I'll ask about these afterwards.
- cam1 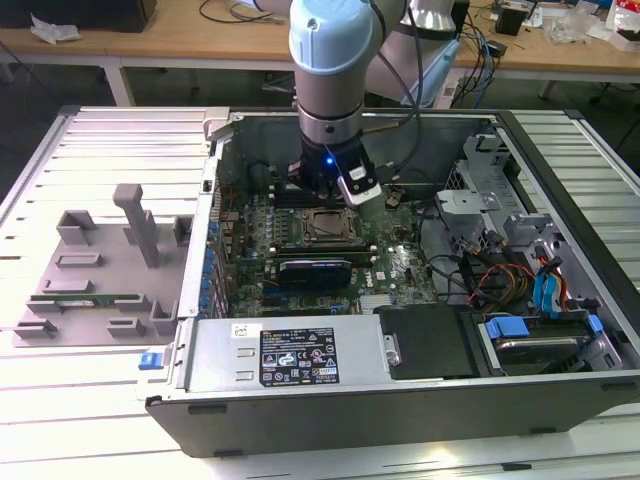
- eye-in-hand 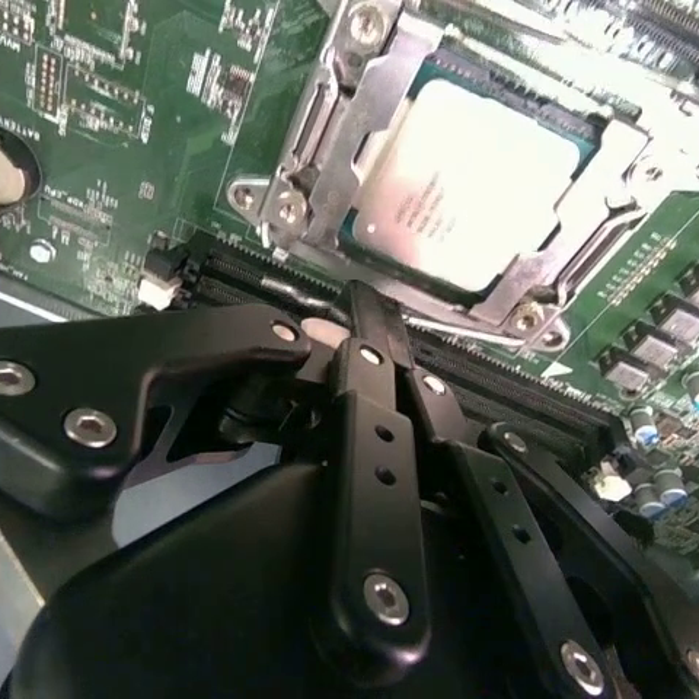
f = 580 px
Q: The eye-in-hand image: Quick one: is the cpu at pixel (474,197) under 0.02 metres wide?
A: Nope.
